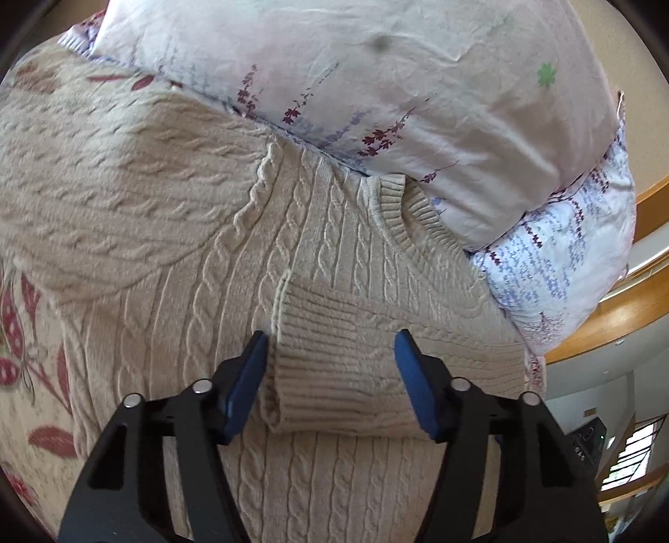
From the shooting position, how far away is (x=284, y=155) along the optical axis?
161 mm

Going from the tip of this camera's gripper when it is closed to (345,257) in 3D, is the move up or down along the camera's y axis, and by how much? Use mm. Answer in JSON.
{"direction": "up", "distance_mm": 46}

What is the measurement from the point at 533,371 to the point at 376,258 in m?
0.521

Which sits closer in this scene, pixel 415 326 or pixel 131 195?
pixel 131 195

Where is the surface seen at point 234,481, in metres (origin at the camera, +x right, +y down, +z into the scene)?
(-0.044, 0.093, 0.081)

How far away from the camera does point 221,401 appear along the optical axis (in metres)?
0.068

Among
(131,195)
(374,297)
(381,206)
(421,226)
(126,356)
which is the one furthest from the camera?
(421,226)

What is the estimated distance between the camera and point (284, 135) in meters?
0.168

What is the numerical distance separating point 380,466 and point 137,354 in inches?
5.81

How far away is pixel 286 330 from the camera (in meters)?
0.126

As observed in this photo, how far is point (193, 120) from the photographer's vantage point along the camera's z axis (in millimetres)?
119

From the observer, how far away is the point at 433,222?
240 millimetres

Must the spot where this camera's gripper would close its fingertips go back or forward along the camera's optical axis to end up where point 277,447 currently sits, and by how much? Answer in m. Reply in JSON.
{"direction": "back", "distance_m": 0.030}

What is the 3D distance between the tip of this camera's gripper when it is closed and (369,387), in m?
0.040

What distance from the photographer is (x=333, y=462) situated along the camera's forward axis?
0.113 metres

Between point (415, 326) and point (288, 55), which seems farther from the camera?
point (415, 326)

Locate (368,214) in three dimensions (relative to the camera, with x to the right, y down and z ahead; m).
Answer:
(0.029, -0.050, 0.207)

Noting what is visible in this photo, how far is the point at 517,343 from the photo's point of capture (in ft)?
1.076

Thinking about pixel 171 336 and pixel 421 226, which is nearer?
pixel 171 336

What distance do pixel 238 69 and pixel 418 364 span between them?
192 mm

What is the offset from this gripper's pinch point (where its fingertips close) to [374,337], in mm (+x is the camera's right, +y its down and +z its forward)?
(27, 6, 30)

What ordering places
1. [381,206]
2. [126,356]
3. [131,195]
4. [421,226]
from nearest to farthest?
[126,356], [131,195], [381,206], [421,226]

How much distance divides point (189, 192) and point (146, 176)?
0.027 m

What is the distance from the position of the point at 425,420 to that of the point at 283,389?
0.224 ft

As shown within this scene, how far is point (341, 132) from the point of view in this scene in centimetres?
16.5

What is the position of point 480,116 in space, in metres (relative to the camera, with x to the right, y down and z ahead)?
(0.101, -0.109, 0.131)

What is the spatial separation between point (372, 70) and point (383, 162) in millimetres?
81
